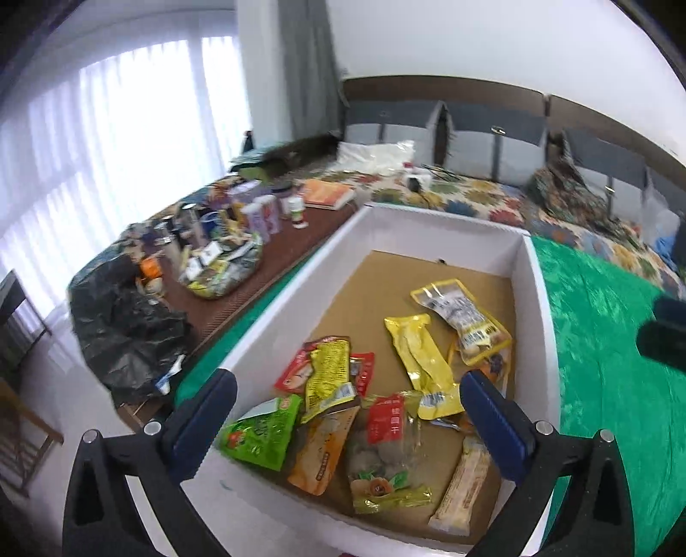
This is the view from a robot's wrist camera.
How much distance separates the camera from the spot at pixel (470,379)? 10 cm
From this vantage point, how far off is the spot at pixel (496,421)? 7 cm
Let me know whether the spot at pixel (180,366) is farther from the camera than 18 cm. yes
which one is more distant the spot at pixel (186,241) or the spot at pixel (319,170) the spot at pixel (319,170)
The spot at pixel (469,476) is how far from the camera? 20 cm
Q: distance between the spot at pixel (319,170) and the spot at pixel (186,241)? 92 cm
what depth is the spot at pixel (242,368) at 25 cm
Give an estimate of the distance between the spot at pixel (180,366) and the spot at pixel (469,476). 46 cm
